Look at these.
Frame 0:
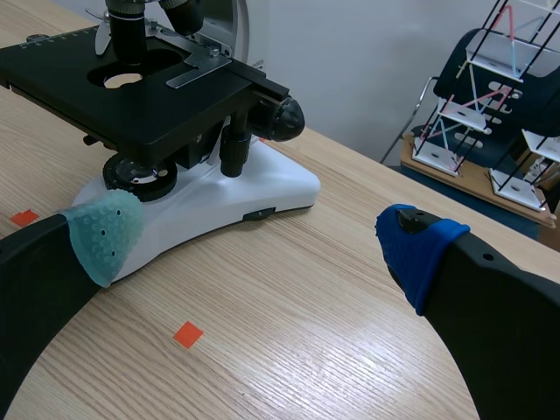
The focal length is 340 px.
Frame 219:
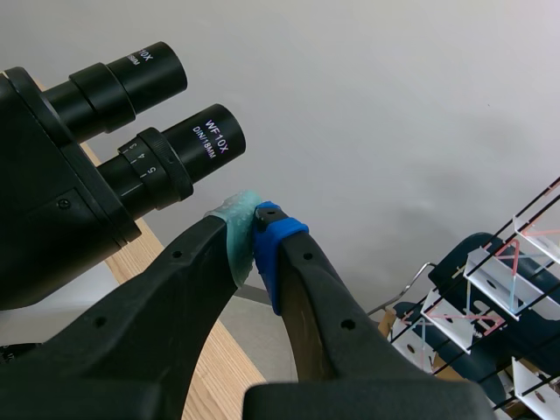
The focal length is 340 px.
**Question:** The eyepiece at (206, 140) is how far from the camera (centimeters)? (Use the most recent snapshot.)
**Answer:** 15.6

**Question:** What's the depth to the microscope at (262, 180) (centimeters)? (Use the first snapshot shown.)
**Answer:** 39.3

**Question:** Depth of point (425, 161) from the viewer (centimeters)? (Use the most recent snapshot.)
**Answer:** 106.9

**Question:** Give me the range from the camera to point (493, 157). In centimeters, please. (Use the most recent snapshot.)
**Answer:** 103.0

